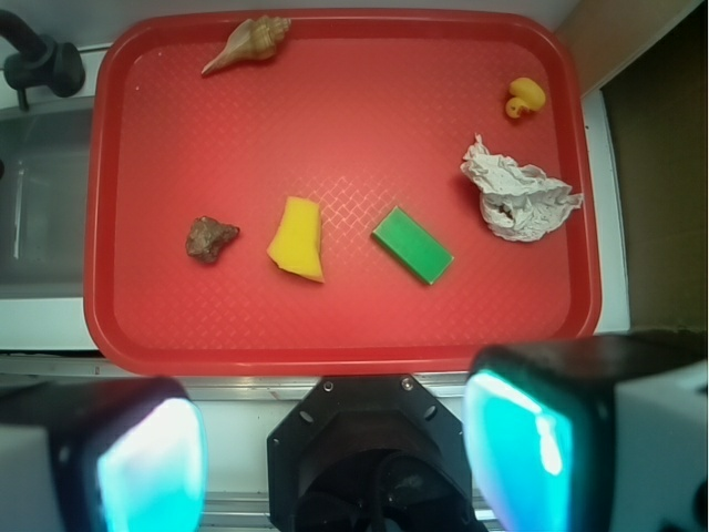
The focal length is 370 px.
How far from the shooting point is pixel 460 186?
29.7 cm

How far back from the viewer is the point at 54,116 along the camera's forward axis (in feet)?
1.007

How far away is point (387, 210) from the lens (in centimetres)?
29.5

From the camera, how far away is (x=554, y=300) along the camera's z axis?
291 mm

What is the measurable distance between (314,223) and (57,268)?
22.5 cm

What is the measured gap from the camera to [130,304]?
287 millimetres

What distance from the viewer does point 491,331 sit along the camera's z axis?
0.288 meters

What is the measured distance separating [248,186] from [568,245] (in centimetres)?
26.8

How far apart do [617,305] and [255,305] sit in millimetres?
305

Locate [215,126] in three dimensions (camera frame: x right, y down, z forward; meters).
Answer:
(-0.101, -0.120, 0.300)

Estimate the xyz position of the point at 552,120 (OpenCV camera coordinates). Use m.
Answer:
(0.186, -0.130, 0.303)

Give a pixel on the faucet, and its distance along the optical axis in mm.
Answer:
(39, 61), 273 mm

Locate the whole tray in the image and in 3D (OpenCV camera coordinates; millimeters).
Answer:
(334, 334), at (-2, 49, 287)

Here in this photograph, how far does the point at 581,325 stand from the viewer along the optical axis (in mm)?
279

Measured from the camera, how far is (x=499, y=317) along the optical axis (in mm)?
289

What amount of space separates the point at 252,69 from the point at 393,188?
15.9 centimetres
